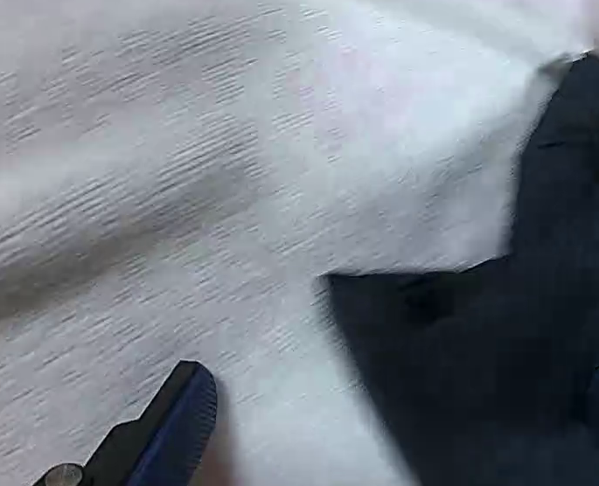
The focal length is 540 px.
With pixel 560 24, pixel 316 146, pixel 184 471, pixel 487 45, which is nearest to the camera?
pixel 184 471

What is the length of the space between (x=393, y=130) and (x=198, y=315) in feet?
0.290

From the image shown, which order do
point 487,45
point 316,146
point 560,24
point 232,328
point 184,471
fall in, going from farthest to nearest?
point 560,24
point 487,45
point 316,146
point 232,328
point 184,471

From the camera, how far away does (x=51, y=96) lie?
0.107 meters

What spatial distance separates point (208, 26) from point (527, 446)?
0.139 meters

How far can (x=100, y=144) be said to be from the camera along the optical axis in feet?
0.364

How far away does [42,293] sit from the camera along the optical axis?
99 mm

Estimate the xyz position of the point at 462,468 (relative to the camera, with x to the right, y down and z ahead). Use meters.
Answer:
(0.042, 0.062, 0.132)

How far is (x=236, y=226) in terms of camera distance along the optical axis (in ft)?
0.415

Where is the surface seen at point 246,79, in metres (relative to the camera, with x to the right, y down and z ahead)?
(-0.015, -0.042, 0.135)

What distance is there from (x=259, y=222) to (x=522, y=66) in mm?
158

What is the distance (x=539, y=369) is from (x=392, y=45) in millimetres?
116

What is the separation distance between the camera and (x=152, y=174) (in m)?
0.116

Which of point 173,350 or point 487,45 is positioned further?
point 487,45

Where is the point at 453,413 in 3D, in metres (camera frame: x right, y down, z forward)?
(0.039, 0.045, 0.132)

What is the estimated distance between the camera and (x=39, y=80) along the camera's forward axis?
10.6cm

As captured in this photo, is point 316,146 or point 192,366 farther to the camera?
point 316,146

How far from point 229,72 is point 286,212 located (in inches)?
1.53

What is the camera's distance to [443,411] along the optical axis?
133 millimetres

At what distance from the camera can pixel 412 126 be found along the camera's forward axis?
0.171 metres

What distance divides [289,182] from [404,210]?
0.043 meters

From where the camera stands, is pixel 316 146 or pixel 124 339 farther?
pixel 316 146

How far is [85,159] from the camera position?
0.109 m
